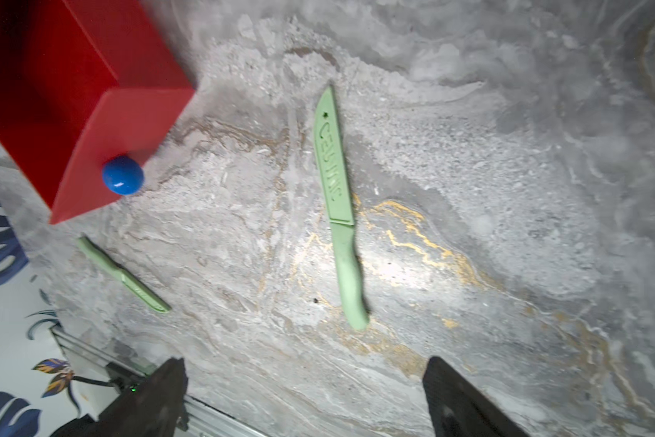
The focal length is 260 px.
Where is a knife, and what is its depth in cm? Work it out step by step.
Pixel: (329, 151)
Edges: (320, 99), (359, 329)
Size in pixels = √((359 - 320)² + (329 - 99)²) = 233 px
True size ≈ 17.2 cm
Distance = focal length · true size / size in pixels = 260 · 17.2 / 233 = 19.2 cm
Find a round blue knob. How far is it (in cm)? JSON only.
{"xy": [121, 170], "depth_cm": 21.6}
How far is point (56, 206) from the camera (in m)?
0.224
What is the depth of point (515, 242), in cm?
15.6
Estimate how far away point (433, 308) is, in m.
0.192
